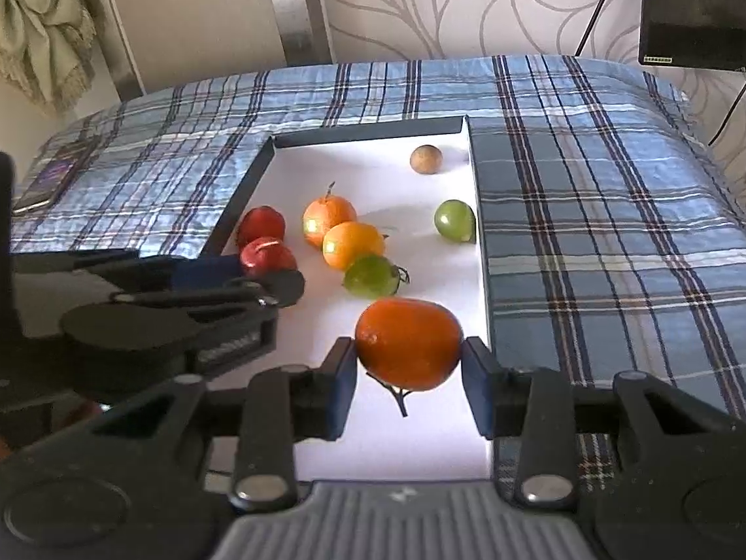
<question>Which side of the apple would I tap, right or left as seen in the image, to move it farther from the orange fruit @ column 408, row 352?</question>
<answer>Right.</answer>
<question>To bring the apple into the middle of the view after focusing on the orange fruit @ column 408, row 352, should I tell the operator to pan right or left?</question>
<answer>Left.</answer>
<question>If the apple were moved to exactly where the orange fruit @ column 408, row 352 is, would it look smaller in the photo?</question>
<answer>No.</answer>
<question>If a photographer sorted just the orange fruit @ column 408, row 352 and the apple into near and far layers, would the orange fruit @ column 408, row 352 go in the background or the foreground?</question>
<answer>The foreground.</answer>
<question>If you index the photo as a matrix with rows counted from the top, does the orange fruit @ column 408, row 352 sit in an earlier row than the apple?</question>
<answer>No.</answer>
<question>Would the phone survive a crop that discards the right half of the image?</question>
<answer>Yes.</answer>
